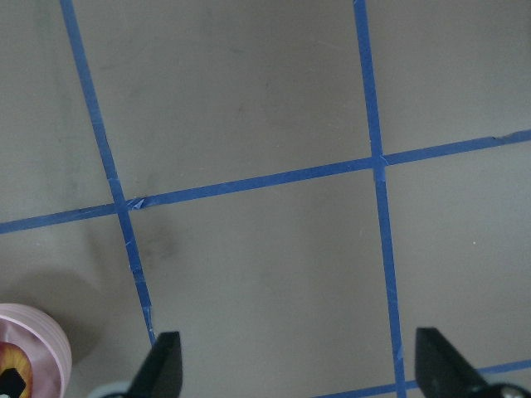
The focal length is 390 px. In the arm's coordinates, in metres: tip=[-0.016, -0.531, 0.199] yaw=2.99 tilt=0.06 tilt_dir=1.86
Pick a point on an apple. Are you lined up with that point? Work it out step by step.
Apple: at (13, 356)
Spot straight below the gripper: (276, 229)
Offset right in the picture: about -0.220 m
Offset up in the picture: about -0.090 m
Picture right, in the arm's axes = (cos(yaw), sin(yaw)) = (cos(2.99), sin(2.99)) = (-0.989, 0.151)
Picture up, in the arm's axes = (-sin(yaw), cos(yaw)) = (-0.151, -0.989)
Move = offset right * picture right + offset up * picture up = -0.220 * (-0.989, 0.151) + (-0.090) * (-0.151, -0.989) = (0.231, 0.056) m
Target = tip + move = (-0.016, -0.531) + (0.231, 0.056) = (0.215, -0.475) m
Distance to move = sqrt(0.231^2 + 0.056^2) = 0.238 m
Lined up (within 0.02 m)? 0.238 >= 0.02, so no
